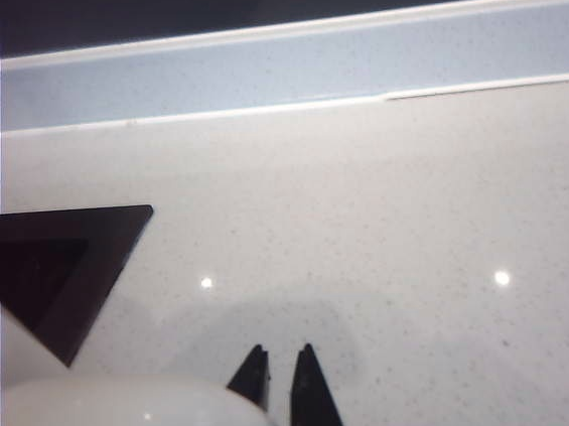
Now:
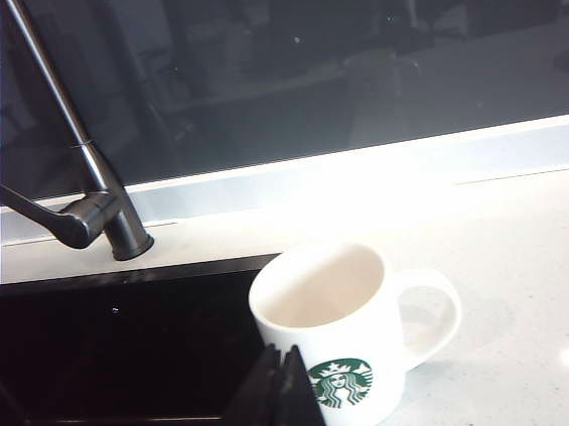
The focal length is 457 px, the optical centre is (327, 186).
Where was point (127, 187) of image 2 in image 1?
out of view
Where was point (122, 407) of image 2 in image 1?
out of view
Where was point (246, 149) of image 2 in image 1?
[40, 21]
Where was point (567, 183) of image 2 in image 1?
[568, 105]
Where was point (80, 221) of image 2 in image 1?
out of view
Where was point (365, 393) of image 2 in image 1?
out of view
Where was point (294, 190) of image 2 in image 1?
[129, 97]
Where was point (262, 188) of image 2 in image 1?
[74, 91]
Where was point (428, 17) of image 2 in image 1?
out of view
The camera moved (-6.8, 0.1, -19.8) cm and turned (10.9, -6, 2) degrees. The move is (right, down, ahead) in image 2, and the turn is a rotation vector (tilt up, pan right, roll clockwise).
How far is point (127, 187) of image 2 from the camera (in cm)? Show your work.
Same point in image 1: out of view, so can't triangulate
Depth ≈ 59.5 cm
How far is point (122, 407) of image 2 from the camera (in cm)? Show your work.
Same point in image 1: out of view, so can't triangulate
Depth ≈ 33.6 cm
